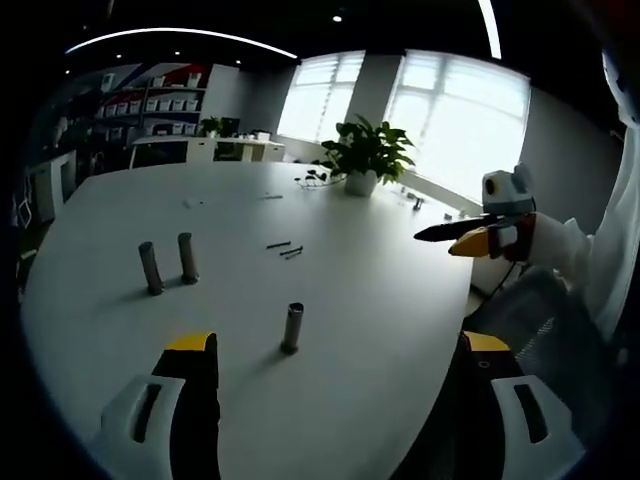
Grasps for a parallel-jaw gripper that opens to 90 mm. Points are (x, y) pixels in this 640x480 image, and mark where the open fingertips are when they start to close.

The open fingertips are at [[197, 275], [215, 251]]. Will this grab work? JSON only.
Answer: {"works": false, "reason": "misses"}

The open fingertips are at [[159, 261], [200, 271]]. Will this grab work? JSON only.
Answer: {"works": false, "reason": "slips"}

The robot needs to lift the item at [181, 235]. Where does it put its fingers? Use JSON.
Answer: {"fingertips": [[174, 270], [195, 245]]}

